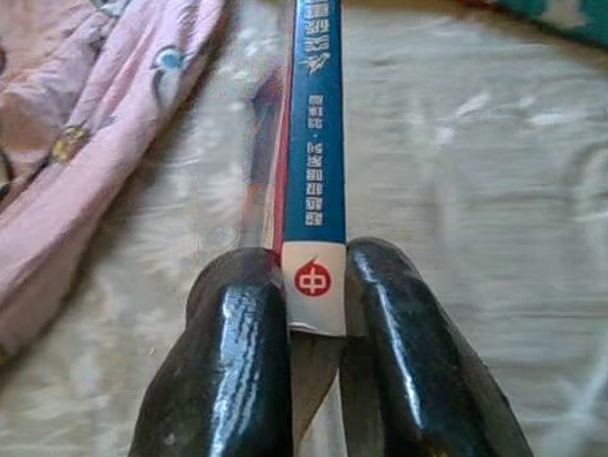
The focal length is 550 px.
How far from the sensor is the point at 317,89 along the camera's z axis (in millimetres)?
111

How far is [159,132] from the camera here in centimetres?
62.3

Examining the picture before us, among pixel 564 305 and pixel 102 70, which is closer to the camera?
pixel 564 305

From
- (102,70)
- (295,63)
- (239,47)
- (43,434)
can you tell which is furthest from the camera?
(239,47)

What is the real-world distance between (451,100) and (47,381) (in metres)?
0.56

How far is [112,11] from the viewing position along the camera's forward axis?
816mm

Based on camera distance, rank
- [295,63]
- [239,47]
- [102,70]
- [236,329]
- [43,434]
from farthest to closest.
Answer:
[239,47] > [102,70] > [43,434] > [295,63] > [236,329]

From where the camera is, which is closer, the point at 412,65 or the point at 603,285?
the point at 603,285

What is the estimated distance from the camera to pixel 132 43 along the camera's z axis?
29.32 inches

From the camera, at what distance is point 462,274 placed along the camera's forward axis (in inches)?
19.68

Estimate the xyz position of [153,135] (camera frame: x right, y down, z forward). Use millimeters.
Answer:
(-173, -106, 606)

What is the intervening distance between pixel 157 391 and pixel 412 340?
3.2cm

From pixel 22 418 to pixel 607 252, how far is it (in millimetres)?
533

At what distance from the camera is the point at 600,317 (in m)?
0.46

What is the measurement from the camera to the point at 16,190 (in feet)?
1.77

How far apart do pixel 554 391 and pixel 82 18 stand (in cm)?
79.3

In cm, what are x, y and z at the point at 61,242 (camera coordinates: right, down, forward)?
(-21.9, 1.3, 47.0)

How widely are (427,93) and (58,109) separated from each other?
0.46 metres

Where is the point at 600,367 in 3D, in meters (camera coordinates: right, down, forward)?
(0.234, 0.110, 0.428)

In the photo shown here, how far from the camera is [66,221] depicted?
0.48m

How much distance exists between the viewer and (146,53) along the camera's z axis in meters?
0.72

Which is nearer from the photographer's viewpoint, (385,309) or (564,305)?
(385,309)

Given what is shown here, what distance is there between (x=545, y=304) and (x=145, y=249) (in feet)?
1.23
